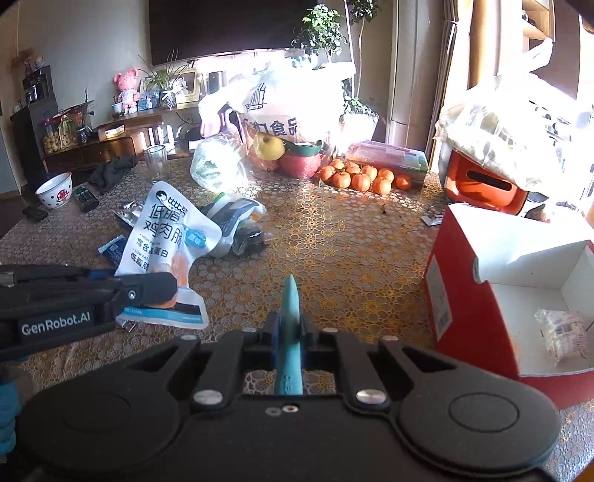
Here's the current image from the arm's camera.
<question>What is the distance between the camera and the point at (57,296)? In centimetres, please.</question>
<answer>It's about 7.8 centimetres away.</answer>
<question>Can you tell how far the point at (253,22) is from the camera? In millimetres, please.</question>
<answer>I'd say 1300 millimetres.</answer>
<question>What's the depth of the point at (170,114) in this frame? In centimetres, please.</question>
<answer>Depth: 168.3 centimetres.</answer>
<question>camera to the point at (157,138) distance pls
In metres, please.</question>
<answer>Somewhere near 1.769 metres.</answer>
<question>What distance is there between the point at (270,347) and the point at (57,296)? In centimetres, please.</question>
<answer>That's roughly 8.7 centimetres.</answer>
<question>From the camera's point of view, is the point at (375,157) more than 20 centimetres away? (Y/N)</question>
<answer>Y.</answer>
